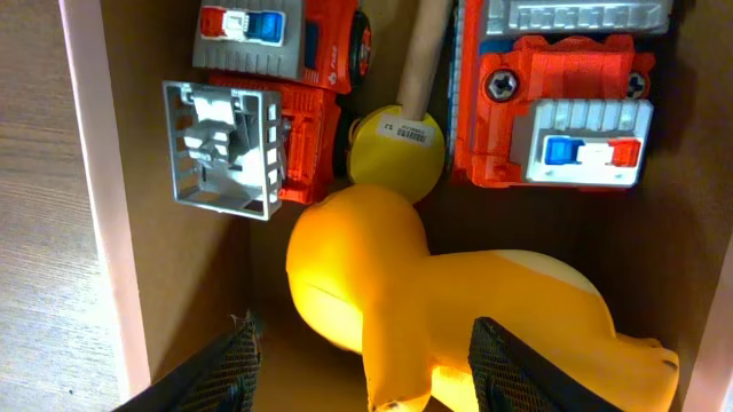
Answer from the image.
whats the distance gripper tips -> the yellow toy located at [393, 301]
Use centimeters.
1.4 centimeters
